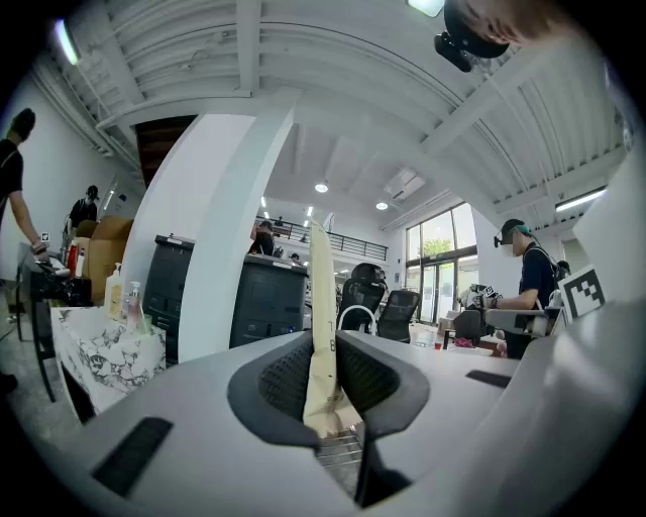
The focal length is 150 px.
**So how far away from us is the tube seen at (x=321, y=304) in this picture?**
10.2 centimeters or so.

**Which object, the surface at (x=280, y=134) or the surface at (x=248, y=174), has more distance to the camera?**
The surface at (x=280, y=134), I'd say.

**Give the depth of the surface at (x=421, y=247) relative to the camera.**
It's about 542.8 centimeters away.

**Find the distance between the surface at (x=226, y=235) and the tube seen at (x=321, y=304).**
76.3 centimeters or so.

